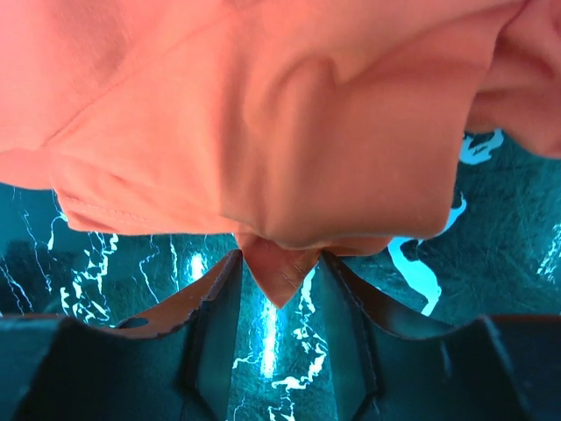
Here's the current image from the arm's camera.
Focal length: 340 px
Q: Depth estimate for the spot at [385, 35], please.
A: About 8.4 centimetres from the camera.
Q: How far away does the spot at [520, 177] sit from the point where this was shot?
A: I'd say 11.1 centimetres.
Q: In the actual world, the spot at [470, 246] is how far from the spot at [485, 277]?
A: It comes to 1.5 centimetres.
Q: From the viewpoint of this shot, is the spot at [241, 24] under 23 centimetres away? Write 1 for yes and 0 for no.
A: 1
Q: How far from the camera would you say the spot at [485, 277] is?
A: About 12.9 centimetres.
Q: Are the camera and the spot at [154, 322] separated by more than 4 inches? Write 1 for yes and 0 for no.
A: 0
